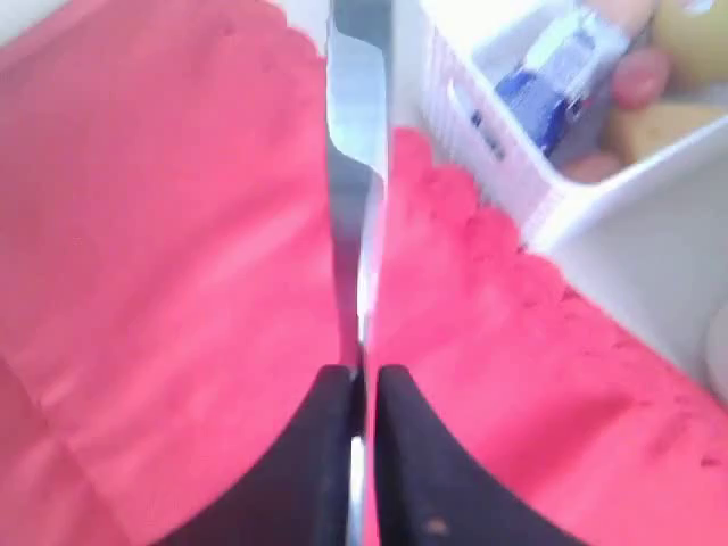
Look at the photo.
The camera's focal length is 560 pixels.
**Would the surface at (563,216) be more than 20 cm from the camera in this shot?**
Yep

**Could you estimate how far the surface at (120,171) is from the camera, in centimeters? Leave out the unit.**
35

**Check whether the distance from the camera to the surface at (596,69) exceeds 60 cm.**
Nope

**What depth does the camera see the surface at (155,410) at, in centimeters? Leave out the unit.**
29

